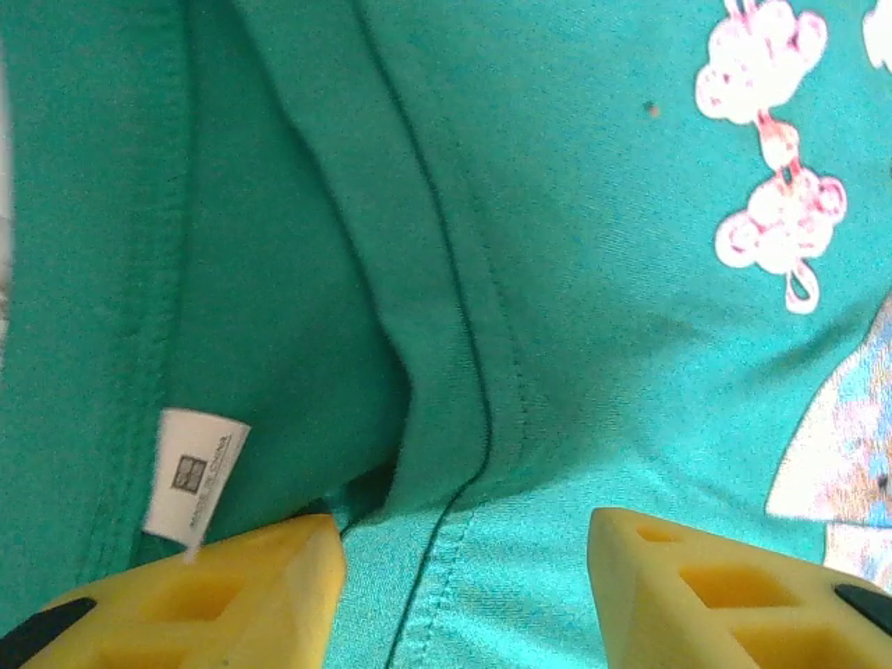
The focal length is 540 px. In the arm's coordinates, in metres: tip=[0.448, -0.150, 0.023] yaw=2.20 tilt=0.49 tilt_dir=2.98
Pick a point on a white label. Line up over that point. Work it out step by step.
White label: pixel (191, 474)
Spot straight below the gripper: (450, 521)
Error right in the image ≈ -0.041 m
Error up in the image ≈ 0.016 m
Image right, in the arm's axes = (cos(yaw), sin(yaw)) = (cos(2.20), sin(2.20)) = (-0.589, 0.808)
Image up, in the arm's axes = (-sin(yaw), cos(yaw)) = (-0.808, -0.589)
Move = error right × image right + error up × image up = -0.041 × (-0.589, 0.808) + 0.016 × (-0.808, -0.589) = (0.011, -0.043) m
Goal = tip + move = (0.448, -0.150) + (0.011, -0.043) = (0.459, -0.193) m
Length of the move = √(0.011² + (-0.043)²) = 0.044 m
Already lined up (within 0.02 m)? 0.044 ≥ 0.02, so no
